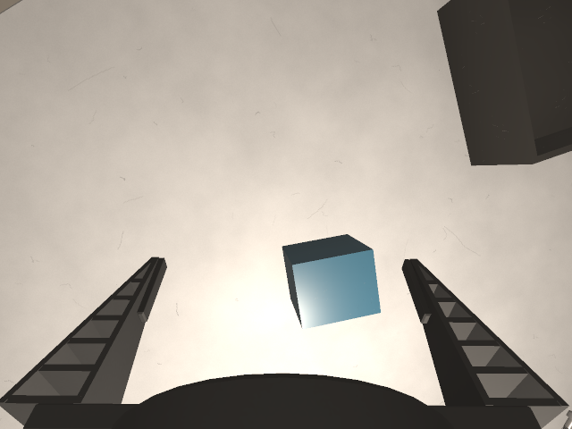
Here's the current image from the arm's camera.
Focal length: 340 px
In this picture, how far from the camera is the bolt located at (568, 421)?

Somewhere near 13.0 inches.

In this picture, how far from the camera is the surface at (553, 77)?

Somewhere near 11.2 inches.

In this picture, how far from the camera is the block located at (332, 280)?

Somewhere near 8.9 inches.

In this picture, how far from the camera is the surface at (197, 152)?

Somewhere near 10.2 inches.

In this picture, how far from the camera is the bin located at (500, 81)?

Somewhere near 9.1 inches.

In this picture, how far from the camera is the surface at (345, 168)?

Somewhere near 10.8 inches.

